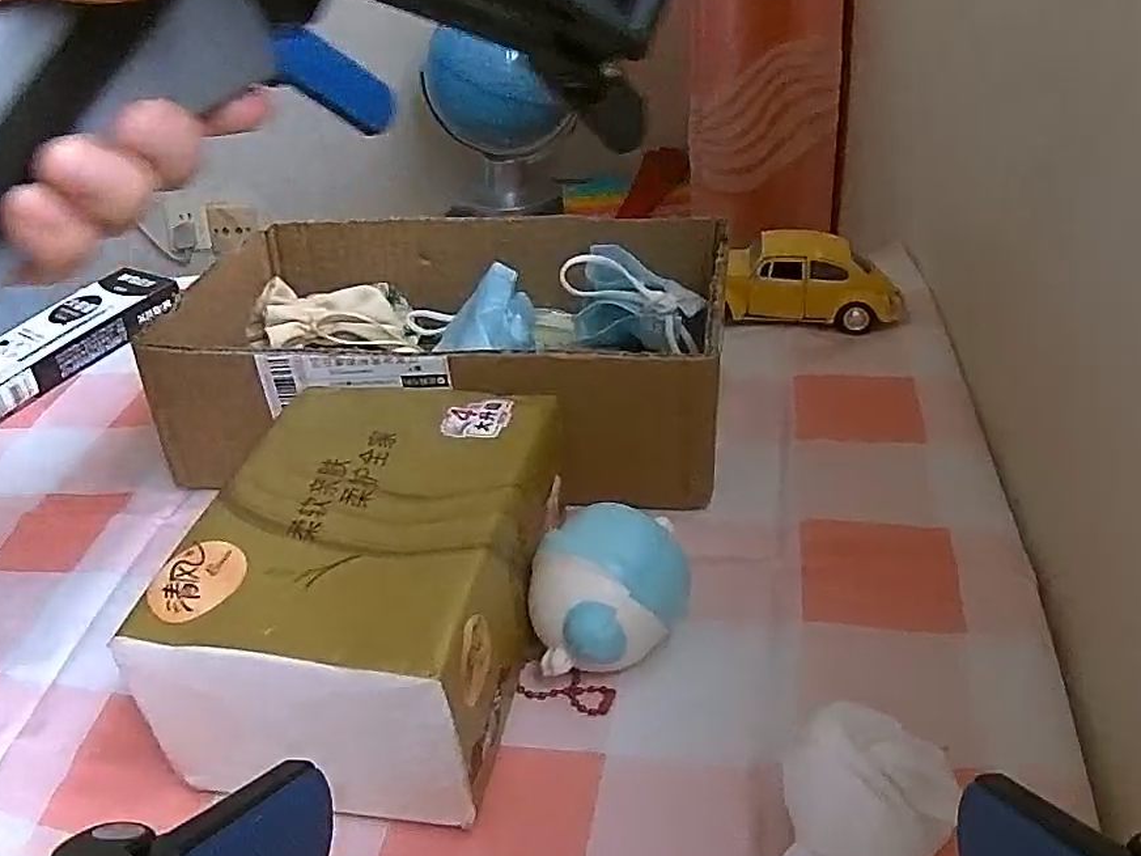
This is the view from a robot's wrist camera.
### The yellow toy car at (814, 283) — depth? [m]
0.472

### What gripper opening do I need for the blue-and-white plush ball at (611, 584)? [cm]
4.6

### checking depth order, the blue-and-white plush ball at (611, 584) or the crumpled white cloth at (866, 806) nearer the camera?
crumpled white cloth

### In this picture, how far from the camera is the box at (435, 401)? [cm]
30.9

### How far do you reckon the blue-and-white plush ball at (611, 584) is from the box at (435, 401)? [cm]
9.0

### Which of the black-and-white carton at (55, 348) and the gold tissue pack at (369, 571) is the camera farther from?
black-and-white carton

